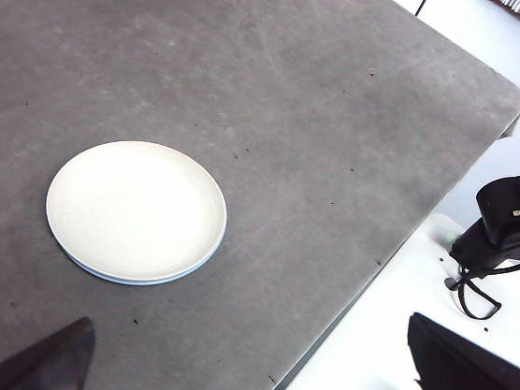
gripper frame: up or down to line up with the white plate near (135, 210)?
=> Down.
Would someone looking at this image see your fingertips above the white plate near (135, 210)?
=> No.
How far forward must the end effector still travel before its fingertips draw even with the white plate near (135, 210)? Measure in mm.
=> 392 mm.
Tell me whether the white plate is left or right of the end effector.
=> Left.
